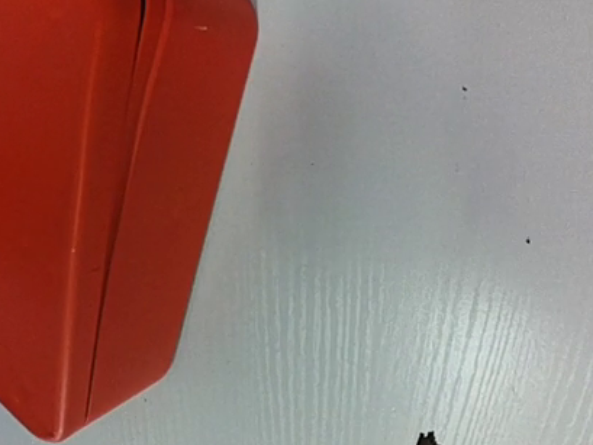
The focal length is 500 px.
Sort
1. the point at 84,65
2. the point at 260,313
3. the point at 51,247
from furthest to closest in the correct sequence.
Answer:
1. the point at 260,313
2. the point at 51,247
3. the point at 84,65

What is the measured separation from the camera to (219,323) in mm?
201

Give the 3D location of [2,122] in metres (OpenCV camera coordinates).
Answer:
(-0.090, -0.032, 0.133)

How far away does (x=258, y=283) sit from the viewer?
18.9 cm

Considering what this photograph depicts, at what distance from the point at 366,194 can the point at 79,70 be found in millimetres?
97

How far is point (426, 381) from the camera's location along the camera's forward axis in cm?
17.0

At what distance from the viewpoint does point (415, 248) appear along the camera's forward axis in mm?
162

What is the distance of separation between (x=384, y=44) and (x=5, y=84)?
11.9cm

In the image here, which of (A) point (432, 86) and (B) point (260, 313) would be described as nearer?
(A) point (432, 86)

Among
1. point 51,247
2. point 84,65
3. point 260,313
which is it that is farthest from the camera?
point 260,313

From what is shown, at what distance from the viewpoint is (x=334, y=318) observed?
17.9cm

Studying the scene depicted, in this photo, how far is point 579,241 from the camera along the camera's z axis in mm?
139

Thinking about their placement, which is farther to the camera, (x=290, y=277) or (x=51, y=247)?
(x=290, y=277)

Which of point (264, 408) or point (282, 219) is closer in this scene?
point (282, 219)

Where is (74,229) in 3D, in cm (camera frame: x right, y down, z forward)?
(-6.1, 0.2, 12.9)

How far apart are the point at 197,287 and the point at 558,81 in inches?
6.08

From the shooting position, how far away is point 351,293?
174mm

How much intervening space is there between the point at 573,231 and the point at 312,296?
0.307ft

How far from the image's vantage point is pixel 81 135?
0.12 m

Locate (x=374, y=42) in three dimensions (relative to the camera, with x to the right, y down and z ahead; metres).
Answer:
(0.026, -0.057, 0.152)

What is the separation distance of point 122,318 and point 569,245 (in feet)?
0.49

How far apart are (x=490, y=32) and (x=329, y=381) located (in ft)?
0.45

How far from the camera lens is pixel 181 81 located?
5.54 inches
